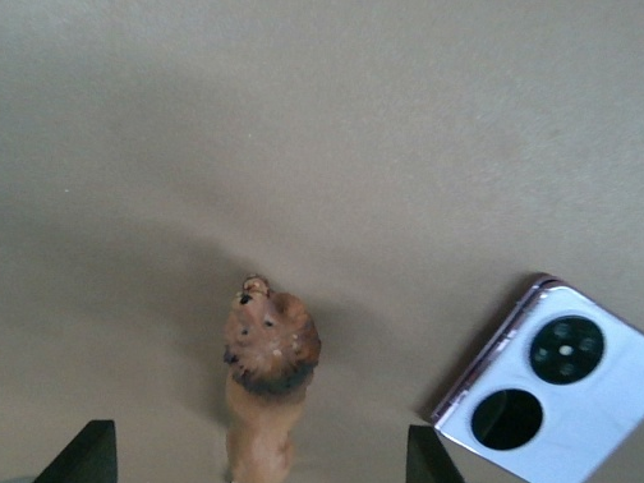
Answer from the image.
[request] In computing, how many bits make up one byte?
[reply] One byte is made up of eight bits.
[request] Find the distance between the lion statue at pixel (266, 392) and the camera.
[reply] It's 15.3 cm away.
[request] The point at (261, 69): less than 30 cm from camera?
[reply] yes
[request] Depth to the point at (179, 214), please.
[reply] I'd estimate 20.9 cm.
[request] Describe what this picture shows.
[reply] A small brown animal figurine and a pale phone rest on a plain beige surface, with the dark tips of a gripper at the bottom edge.
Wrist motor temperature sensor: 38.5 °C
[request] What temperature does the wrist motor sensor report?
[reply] 38.5 °C
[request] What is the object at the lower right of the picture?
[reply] It is a light-coloured phone with two round black areas on its back.
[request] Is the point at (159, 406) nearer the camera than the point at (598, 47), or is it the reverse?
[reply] That would be the point at (598, 47).
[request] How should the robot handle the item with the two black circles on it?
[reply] Grip it gently by its edges, without pressing on or scratching the black circles.
